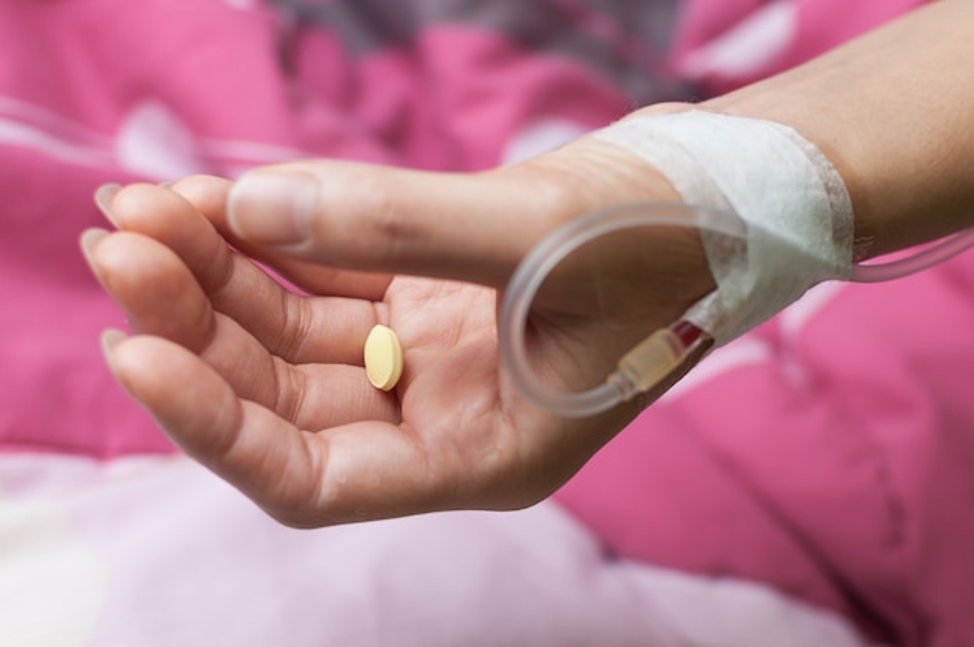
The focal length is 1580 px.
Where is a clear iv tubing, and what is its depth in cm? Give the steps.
Pixel: (548, 262)
Edges: (517, 386), (660, 202)
Span in the image = √((660 − 517)² + (386 − 202)²) = 233 px
Physical span ≈ 5.0 cm
Depth = focal length × physical span ÷ span in the image = 1580 × 5.0 ÷ 233 = 33.9 cm
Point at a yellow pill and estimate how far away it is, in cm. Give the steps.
Pixel: (383, 358)
Edges: (380, 325), (386, 389)
Span in the image = √((386 − 380)² + (389 − 325)²) = 64 px
Physical span ≈ 1.6 cm
Depth = focal length × physical span ÷ span in the image = 1580 × 1.6 ÷ 64 = 39.5 cm
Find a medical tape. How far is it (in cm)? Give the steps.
Pixel: (761, 201)
Edges: (677, 114), (811, 285)
Span in the image = √((811 − 677)² + (285 − 114)²) = 217 px
Physical span ≈ 5.1 cm
Depth = focal length × physical span ÷ span in the image = 1580 × 5.1 ÷ 217 = 37.1 cm
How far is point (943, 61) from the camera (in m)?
0.442
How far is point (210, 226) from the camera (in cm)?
36.9
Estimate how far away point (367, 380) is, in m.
0.393
